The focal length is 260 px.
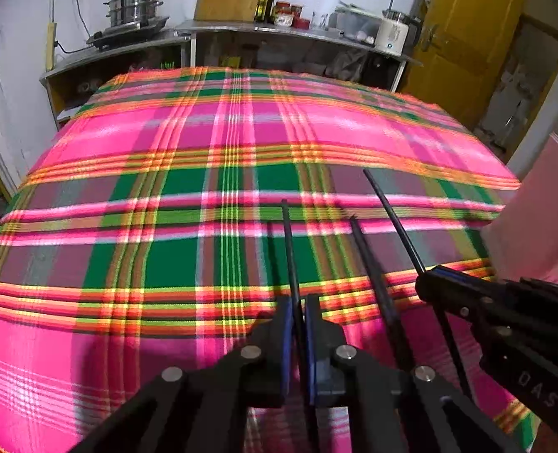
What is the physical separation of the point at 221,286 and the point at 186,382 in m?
0.083

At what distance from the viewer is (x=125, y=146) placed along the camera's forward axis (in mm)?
221

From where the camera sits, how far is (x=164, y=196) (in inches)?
7.22

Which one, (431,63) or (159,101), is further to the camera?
(431,63)

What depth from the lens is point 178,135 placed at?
238 mm

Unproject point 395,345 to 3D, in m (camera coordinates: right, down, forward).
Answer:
(0.070, 0.072, 0.132)

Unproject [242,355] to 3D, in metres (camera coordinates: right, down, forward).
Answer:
(-0.012, 0.042, 0.076)

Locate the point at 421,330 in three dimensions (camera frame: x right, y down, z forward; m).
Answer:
(0.093, 0.068, 0.139)

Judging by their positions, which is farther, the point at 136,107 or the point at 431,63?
the point at 431,63

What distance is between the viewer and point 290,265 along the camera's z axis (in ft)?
0.473

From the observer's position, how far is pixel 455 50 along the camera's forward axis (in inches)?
38.15

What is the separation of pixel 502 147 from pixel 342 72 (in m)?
3.137

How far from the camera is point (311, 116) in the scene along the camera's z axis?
28.9cm

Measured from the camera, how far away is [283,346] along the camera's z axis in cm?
8.2

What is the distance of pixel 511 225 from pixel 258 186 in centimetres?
24.3

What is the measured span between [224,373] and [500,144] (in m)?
4.209

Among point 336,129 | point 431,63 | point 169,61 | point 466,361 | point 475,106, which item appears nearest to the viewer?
point 466,361

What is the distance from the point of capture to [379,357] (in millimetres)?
127

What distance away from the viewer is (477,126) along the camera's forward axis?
240.8 centimetres

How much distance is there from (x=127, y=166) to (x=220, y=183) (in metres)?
0.097

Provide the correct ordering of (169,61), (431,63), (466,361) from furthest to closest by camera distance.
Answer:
(431,63), (169,61), (466,361)

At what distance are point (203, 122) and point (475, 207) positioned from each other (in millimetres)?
328

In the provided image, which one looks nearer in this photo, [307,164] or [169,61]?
[307,164]
